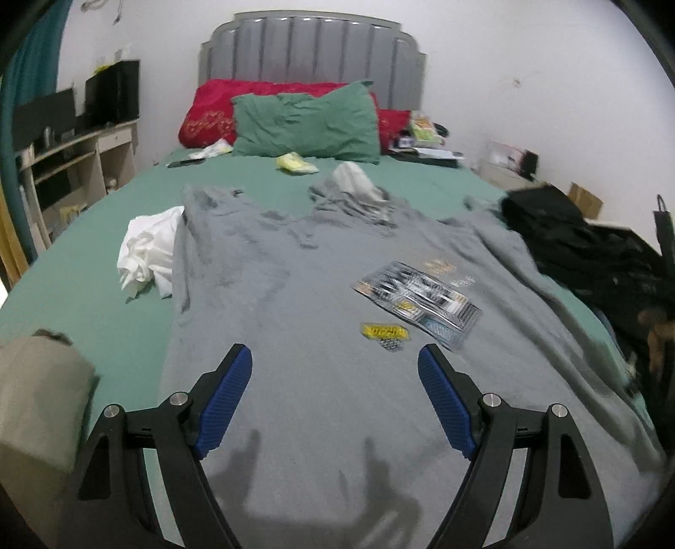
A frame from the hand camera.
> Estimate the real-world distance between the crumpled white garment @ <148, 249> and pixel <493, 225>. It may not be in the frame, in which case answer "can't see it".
62.6 centimetres
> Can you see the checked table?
No
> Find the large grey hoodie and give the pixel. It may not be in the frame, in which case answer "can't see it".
<295, 304>
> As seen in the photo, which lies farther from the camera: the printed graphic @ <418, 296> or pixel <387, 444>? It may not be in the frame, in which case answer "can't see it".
The printed graphic @ <418, 296>
